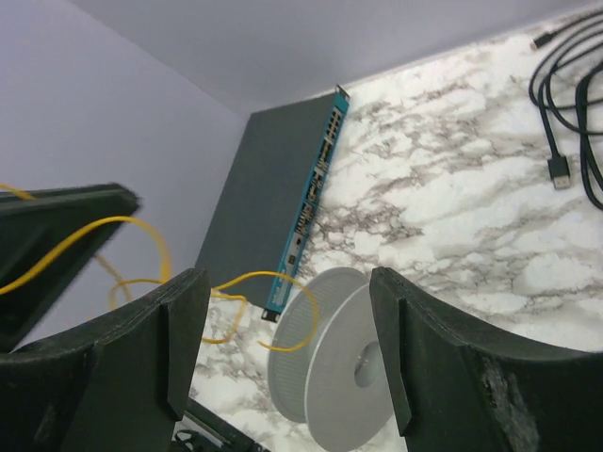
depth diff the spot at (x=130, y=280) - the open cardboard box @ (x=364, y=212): No open cardboard box in this image.
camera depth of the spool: 380 mm.
